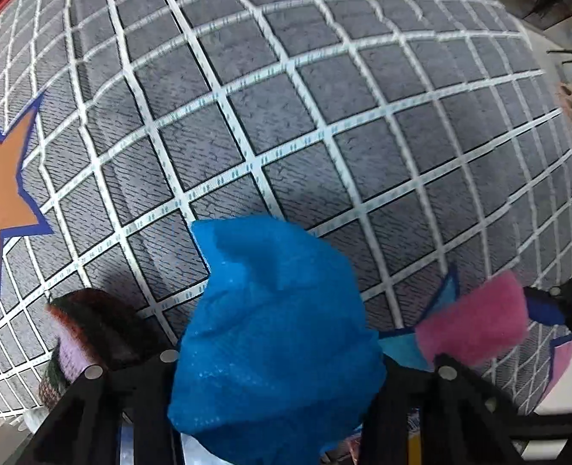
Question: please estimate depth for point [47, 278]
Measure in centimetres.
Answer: The camera is 9.6 centimetres from point [47, 278].

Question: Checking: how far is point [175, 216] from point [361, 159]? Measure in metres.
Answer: The distance is about 0.083 metres.

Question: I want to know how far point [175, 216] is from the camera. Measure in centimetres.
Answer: 10.3 centimetres or so.

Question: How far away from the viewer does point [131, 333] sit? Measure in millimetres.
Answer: 102 millimetres from the camera.

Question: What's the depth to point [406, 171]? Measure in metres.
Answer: I'd say 0.111 metres.

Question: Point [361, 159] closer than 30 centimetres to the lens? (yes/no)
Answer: yes

